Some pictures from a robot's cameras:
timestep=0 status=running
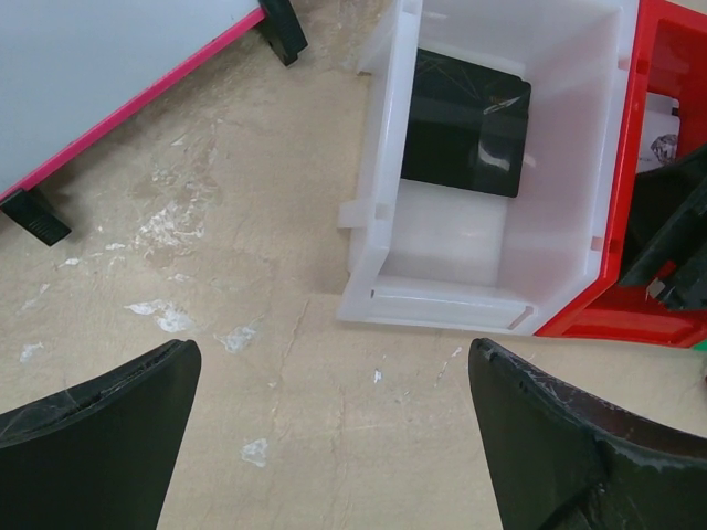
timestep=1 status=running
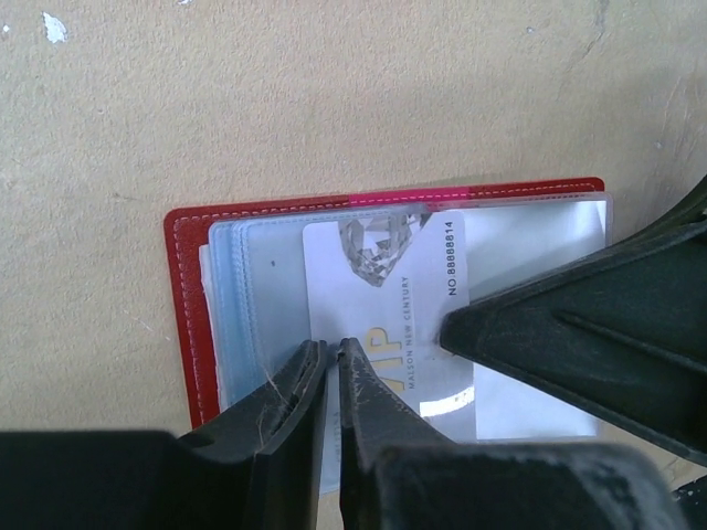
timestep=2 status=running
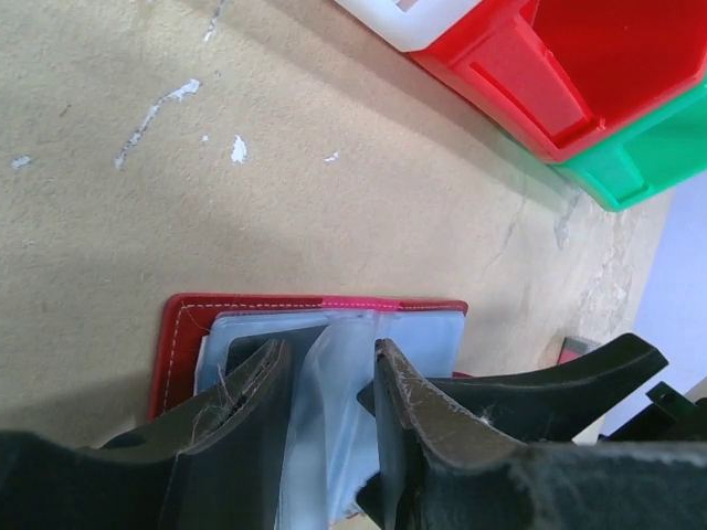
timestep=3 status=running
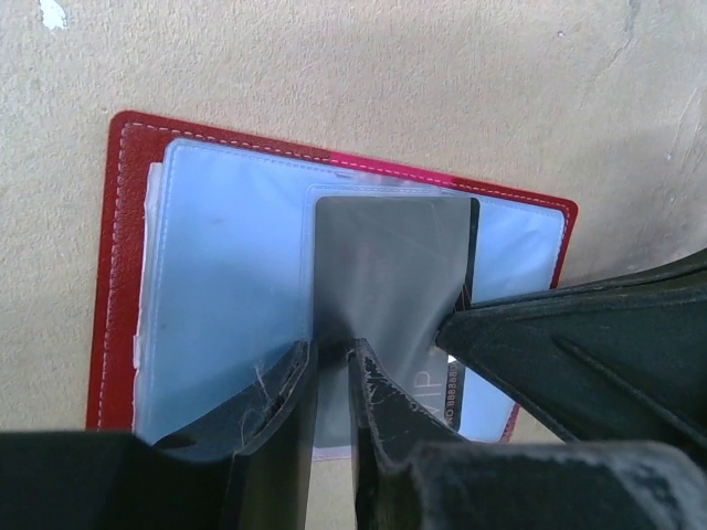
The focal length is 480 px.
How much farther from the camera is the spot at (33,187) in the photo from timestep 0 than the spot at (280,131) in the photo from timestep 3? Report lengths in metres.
0.093
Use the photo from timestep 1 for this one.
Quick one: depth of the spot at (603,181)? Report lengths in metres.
0.195
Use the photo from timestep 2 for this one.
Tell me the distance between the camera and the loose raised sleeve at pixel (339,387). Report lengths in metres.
0.177
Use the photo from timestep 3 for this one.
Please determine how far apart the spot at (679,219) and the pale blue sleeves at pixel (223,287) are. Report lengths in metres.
0.202
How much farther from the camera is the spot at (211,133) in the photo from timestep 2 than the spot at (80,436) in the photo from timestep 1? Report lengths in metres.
0.097
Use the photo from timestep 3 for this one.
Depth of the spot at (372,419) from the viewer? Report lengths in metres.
0.082
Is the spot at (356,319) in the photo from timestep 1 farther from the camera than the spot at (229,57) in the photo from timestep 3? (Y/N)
Y
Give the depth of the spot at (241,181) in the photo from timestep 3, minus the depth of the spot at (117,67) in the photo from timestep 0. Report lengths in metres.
-0.077
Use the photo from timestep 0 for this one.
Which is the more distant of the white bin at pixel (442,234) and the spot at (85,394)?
white bin at pixel (442,234)
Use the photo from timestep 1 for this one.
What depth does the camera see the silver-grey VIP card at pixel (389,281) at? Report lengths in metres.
0.157
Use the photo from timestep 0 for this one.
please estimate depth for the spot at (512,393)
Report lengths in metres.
0.107
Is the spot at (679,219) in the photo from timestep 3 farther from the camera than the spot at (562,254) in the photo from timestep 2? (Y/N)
N
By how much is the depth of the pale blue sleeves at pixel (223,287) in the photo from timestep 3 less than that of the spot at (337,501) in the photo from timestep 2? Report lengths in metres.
0.047
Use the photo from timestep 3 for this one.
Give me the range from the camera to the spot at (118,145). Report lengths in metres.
0.120
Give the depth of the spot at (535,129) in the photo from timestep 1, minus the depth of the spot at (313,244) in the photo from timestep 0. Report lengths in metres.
-0.099
